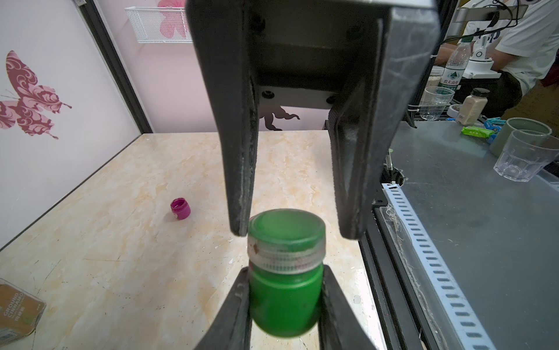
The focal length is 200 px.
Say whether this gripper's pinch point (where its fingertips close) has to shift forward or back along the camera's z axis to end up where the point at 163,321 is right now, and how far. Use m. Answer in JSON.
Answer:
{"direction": "forward", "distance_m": 0.188}

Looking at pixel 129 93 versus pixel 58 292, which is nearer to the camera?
pixel 58 292

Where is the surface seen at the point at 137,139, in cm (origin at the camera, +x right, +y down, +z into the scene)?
(-53.7, -9.7, 72.7)

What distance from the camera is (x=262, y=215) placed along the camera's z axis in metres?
0.089

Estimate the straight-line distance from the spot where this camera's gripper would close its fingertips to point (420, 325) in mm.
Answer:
299

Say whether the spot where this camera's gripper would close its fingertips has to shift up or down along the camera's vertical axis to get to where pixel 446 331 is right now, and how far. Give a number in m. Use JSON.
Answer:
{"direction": "down", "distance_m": 0.154}

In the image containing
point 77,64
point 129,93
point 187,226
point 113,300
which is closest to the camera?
point 113,300

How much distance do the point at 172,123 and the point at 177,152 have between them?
0.220m

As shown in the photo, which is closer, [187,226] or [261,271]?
[261,271]

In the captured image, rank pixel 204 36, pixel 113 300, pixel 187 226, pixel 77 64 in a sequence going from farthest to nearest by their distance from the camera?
pixel 77 64 → pixel 187 226 → pixel 113 300 → pixel 204 36

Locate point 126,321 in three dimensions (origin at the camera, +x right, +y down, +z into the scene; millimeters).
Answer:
(-228, 211, 285)

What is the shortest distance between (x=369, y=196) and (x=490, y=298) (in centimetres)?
38.2

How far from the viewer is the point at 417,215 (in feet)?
1.329

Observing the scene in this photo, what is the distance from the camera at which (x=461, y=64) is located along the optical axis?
780 millimetres

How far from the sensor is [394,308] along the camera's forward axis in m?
0.283

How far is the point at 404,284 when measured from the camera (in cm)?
30.8

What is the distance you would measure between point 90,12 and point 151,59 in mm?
175

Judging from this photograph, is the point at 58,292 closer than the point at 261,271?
No

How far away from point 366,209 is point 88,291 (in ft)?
1.515

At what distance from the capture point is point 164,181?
0.528m

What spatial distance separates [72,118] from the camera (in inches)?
21.75

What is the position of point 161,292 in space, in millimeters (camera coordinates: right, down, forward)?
(-193, 188, 313)

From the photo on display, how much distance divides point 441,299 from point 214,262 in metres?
0.363

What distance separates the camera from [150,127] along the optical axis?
0.798 meters

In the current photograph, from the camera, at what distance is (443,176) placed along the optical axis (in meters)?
0.495

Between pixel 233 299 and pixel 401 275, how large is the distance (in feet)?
1.136

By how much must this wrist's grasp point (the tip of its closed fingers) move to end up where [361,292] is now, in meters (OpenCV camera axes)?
(0.123, 0.130, 0.206)
